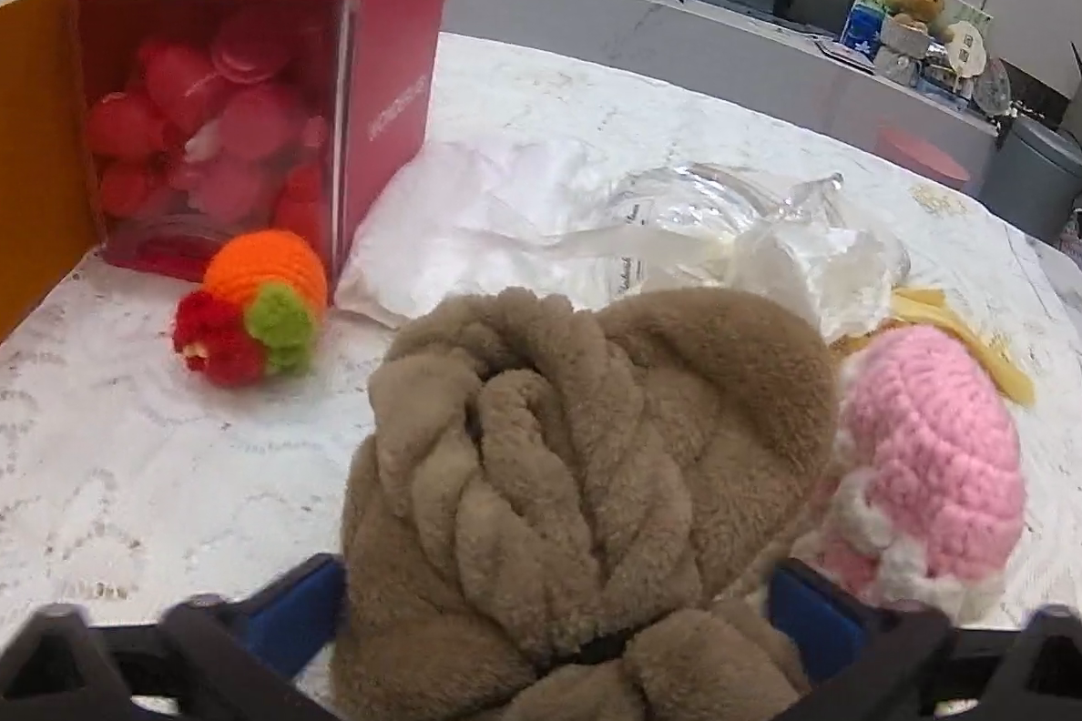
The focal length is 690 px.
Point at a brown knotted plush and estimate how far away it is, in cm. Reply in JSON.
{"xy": [571, 492], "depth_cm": 11.3}
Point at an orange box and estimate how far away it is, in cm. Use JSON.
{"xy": [0, 238], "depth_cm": 17.3}
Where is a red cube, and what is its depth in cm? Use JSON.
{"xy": [258, 77], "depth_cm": 18.7}
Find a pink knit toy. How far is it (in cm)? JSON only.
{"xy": [925, 509], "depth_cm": 11.9}
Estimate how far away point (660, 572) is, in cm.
10.5
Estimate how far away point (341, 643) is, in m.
0.113
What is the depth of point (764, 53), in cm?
141.0
